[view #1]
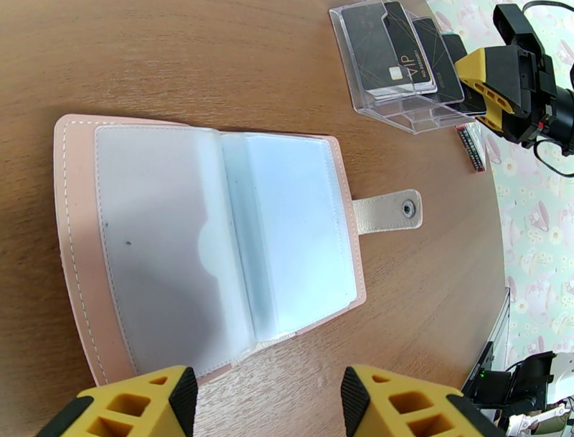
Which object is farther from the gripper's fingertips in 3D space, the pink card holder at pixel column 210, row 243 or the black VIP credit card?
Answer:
the black VIP credit card
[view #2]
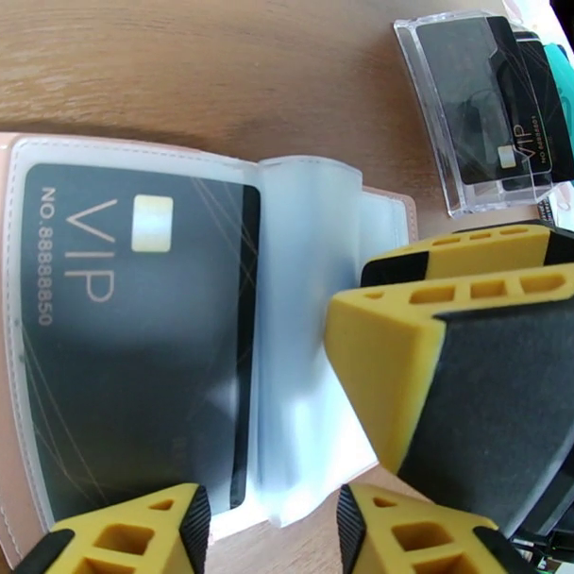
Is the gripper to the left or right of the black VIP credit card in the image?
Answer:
right
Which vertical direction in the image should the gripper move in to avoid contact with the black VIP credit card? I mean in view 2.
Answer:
down
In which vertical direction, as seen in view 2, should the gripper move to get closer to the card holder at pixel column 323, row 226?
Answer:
up
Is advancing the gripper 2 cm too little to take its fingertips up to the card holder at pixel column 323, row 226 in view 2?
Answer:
yes
